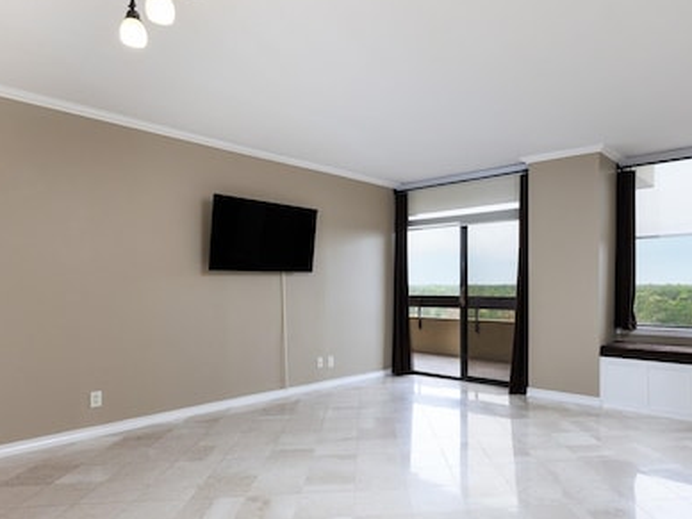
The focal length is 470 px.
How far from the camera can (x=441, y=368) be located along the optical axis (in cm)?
652

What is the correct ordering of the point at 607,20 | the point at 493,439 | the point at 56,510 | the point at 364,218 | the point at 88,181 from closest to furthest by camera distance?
the point at 607,20, the point at 56,510, the point at 493,439, the point at 88,181, the point at 364,218

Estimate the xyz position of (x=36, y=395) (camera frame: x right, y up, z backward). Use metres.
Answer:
(-2.39, -1.09, -4.12)

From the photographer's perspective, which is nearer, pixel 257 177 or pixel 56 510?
pixel 56 510

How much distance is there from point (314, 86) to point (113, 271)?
2.46 meters

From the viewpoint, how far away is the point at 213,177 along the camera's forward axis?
5.20 m

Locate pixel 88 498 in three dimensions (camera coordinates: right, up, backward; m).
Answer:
(-1.53, -1.47, -3.09)

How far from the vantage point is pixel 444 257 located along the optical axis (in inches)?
251

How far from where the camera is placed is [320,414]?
4.73m

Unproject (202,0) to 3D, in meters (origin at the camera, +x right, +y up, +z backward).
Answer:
(-0.71, 1.35, -2.70)

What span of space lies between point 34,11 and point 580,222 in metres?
4.67

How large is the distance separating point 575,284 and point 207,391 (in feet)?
13.3

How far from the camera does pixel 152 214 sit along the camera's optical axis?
15.8ft

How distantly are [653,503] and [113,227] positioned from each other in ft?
15.4

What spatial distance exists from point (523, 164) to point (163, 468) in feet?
15.4

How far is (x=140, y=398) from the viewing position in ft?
15.1

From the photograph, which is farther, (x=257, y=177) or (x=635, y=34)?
(x=257, y=177)

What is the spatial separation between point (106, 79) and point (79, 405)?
103 inches

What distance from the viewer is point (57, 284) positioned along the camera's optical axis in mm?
4281

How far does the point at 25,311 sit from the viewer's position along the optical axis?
4126mm

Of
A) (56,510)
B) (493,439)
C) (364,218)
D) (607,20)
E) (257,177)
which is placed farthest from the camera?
(364,218)

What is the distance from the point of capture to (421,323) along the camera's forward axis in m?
6.82

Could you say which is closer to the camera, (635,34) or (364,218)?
(635,34)
